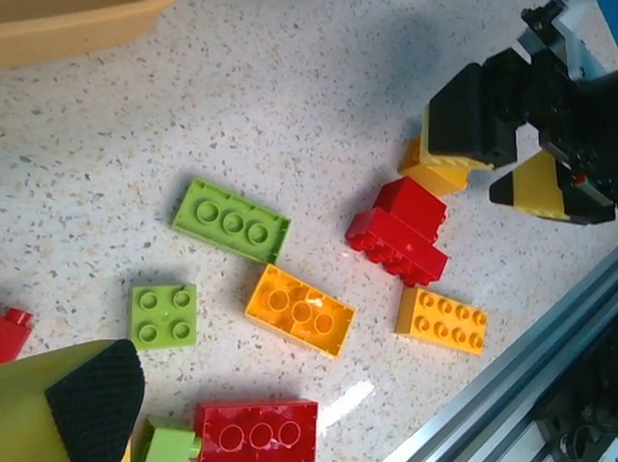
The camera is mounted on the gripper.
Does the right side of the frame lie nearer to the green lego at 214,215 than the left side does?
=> No.
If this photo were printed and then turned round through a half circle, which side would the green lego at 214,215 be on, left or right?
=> Right.
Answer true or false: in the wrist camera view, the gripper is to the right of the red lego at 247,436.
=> True.
